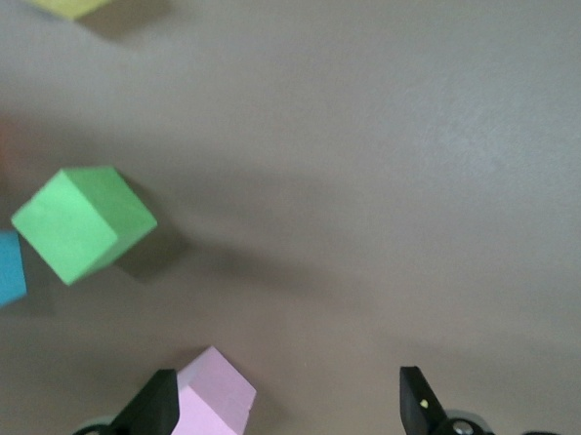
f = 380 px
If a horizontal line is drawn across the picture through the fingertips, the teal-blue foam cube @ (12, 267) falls above it.
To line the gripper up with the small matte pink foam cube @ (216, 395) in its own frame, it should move 66 mm to the left and 82 mm down.
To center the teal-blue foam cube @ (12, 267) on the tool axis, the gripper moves 251 mm to the left and 13 mm up.
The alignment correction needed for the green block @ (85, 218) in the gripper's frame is 148 mm to the left and 60 mm up.
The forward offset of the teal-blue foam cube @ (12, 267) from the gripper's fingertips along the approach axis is 167 mm.
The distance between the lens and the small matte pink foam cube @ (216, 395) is 298 mm.
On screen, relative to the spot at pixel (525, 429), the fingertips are higher.
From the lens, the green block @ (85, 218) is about 262 mm away.
